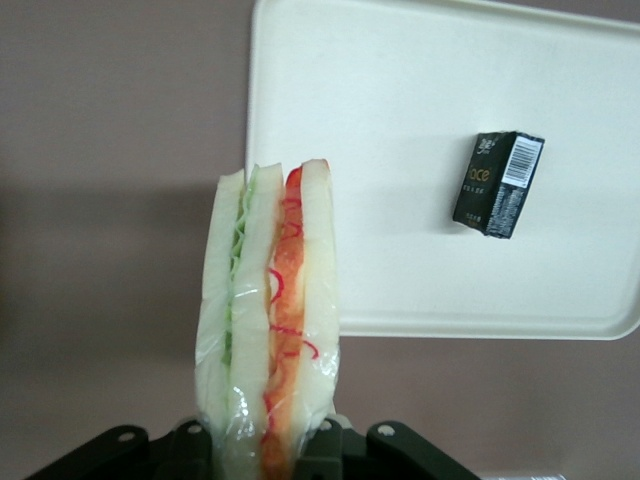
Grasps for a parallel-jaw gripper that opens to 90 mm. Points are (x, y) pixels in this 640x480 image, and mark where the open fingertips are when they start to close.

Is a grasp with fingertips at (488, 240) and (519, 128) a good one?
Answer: Yes

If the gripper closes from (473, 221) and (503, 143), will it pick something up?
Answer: No

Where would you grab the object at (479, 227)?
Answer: [[479, 240], [502, 121]]

